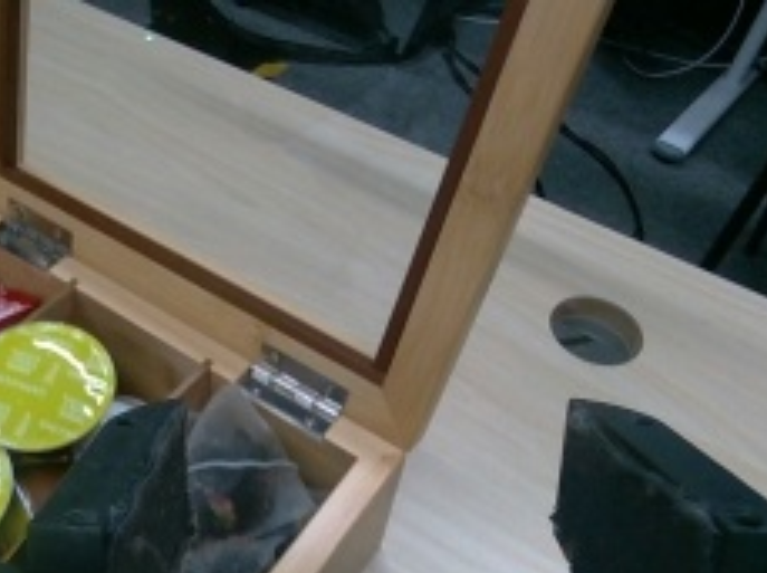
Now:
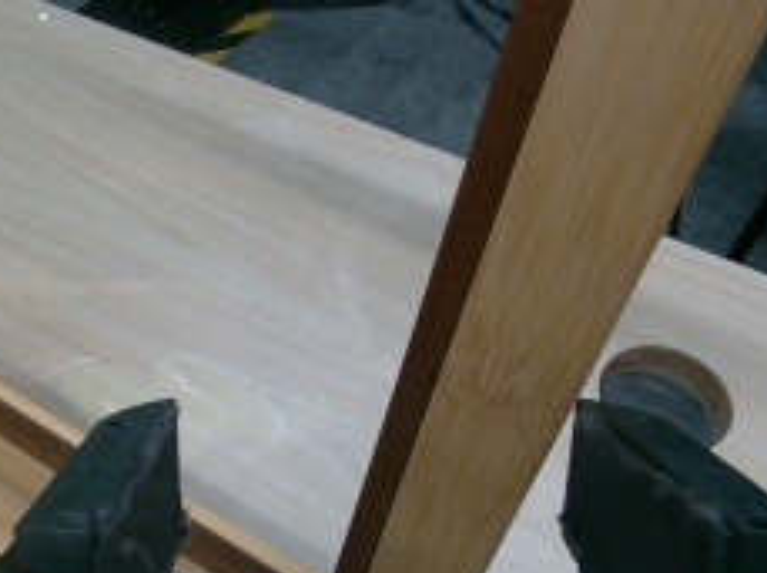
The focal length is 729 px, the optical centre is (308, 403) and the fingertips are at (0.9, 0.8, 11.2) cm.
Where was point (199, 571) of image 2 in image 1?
[293, 343]
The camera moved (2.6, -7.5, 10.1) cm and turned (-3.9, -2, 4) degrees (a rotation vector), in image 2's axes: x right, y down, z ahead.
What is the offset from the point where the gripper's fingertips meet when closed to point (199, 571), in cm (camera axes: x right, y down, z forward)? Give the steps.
Same point in image 1: (293, 343)
Lens distortion: small
With the camera's turn undone = (293, 343) rotated by (3.9, 2, -4) degrees = (312, 293)
Shift in y = 293 - 571 = -278 px
Pixels from centre = 293 - 403 = -110 px
Depth = (focal length * move down - pixels from centre * move ahead) / shift = (729 * (-7.5) - (-110) * 10.1) / (-278) = (-5467.5 - (-1111)) / (-278) = -4356.5 / (-278) = 15.7 cm
Right of the camera = (x - centre x) * depth / focal length = (199 - 308) * 15.7 / 729 = -2.3 cm
Down from the camera = (y - centre y) * depth / focal length = (571 - 403) * 15.7 / 729 = 3.6 cm
From the fingertips = (right, down, depth) - fingertips = (-2.3, 3.6, 15.7) - (0.9, 0.8, 11.2) = (-3.2, 2.8, 4.5) cm
Between the fingers? no
